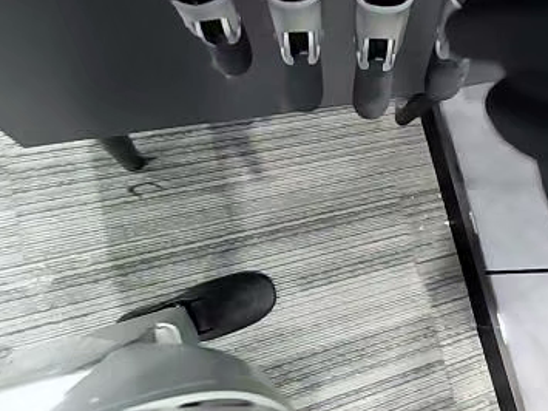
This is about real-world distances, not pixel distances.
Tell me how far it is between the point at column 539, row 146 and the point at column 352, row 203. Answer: roughly 631mm
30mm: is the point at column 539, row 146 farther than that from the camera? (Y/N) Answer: Y
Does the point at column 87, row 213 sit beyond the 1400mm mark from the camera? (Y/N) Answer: N
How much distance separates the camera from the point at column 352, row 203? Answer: roughly 686mm
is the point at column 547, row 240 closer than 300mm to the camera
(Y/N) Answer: N
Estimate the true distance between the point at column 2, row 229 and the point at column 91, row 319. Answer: roughly 153mm
